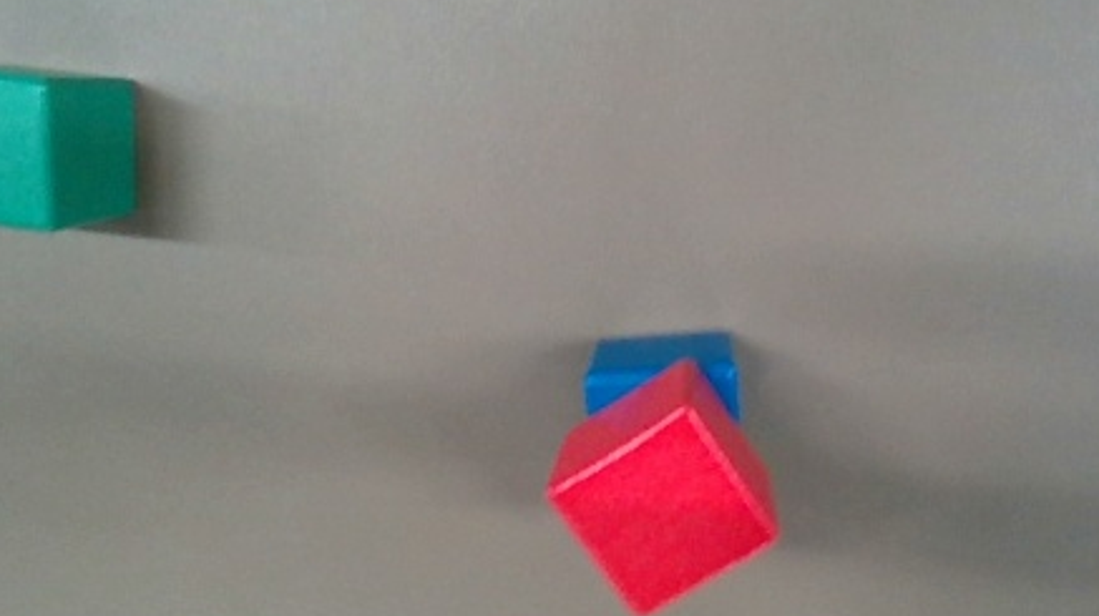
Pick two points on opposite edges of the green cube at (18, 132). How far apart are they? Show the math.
Actual size ≈ 4.9 cm
Opposite edges: (13, 225), (22, 72)
Apparent size = √((22 − 13)² + (225 − 72)²) = 153 px
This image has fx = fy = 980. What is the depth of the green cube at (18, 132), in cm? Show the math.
Distance = focal length × actual size ÷ apparent size = 980 × 4.9 ÷ 153 = 31.4 cm
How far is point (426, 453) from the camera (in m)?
0.38
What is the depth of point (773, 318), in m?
0.36
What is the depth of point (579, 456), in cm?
28.5
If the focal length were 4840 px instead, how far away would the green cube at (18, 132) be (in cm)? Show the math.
Distance = focal length × actual size ÷ apparent size = 4840 × 4.9 ÷ 153 = 155.0 cm
